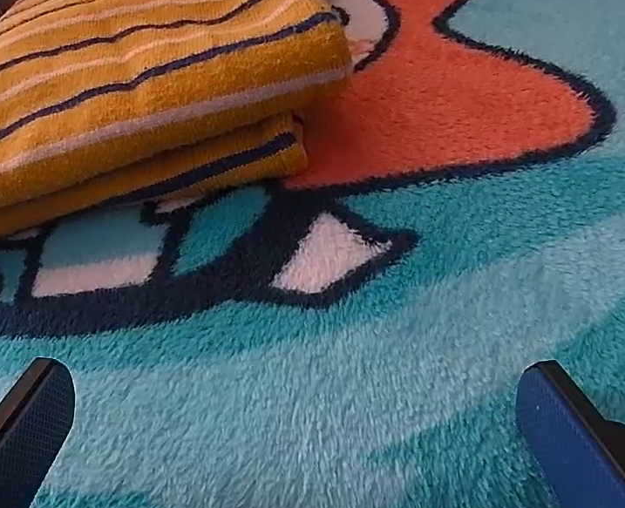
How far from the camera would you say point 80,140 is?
0.17m

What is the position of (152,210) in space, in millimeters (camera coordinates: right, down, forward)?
(-61, -16, 198)

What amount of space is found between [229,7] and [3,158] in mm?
115

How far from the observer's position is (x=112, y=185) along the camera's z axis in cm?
19.2

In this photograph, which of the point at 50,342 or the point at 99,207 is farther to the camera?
the point at 99,207

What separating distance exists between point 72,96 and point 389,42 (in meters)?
0.16

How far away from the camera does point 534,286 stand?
0.14 m

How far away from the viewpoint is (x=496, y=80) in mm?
214

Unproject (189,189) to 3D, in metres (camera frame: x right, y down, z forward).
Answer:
(-0.046, -0.024, 0.195)

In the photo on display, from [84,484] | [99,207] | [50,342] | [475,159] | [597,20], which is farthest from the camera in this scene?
[597,20]

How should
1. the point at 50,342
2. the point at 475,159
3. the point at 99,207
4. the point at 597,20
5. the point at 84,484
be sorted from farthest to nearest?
the point at 597,20
the point at 99,207
the point at 475,159
the point at 50,342
the point at 84,484

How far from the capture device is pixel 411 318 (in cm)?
14.1

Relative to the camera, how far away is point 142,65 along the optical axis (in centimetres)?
18.4

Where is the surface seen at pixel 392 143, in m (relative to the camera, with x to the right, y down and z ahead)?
(0.030, -0.041, 0.197)

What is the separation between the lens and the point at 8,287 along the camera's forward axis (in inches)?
7.15

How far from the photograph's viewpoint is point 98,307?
165 millimetres

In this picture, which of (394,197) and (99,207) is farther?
(99,207)

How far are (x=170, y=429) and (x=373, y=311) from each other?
0.06 m

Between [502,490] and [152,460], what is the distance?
83 millimetres

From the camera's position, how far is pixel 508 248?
15.0cm

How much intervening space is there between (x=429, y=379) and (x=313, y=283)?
0.153 feet

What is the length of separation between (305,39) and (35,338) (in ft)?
0.45
